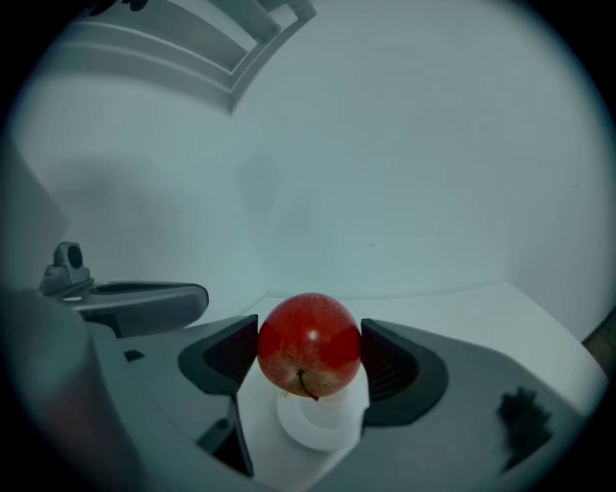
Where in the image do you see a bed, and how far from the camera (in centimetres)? I can't spot any bed.
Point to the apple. (309,345)
